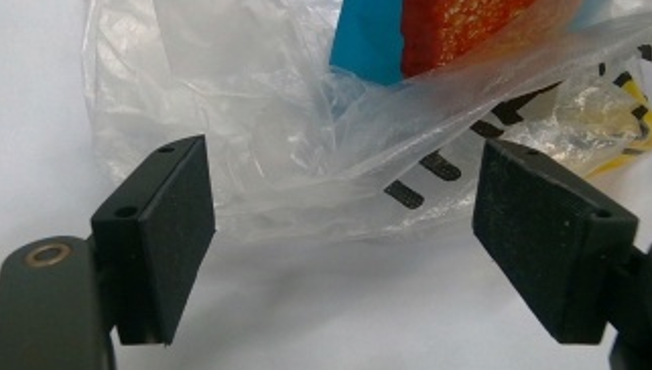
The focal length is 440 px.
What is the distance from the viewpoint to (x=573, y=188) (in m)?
0.081

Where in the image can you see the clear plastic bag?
[291,88]

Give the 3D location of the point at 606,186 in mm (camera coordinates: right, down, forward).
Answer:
(122, 0, 195)

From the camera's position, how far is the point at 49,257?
0.236 feet

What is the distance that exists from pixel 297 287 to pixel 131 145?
3.14 inches

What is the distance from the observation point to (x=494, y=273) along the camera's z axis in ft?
0.531

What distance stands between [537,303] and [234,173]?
10.4 centimetres

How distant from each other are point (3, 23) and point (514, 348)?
243 millimetres

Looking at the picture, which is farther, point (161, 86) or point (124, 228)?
point (161, 86)

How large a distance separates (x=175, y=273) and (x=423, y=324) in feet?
0.300

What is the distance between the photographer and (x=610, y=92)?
159 millimetres

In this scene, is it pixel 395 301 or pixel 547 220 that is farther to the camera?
pixel 395 301

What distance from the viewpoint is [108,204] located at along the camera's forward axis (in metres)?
0.076

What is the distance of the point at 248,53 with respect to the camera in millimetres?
175

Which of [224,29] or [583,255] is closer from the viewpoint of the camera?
[583,255]

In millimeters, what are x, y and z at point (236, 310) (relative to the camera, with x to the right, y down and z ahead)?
(-28, 39, 138)

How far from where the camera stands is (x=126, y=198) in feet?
0.256

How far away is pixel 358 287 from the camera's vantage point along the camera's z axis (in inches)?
5.89
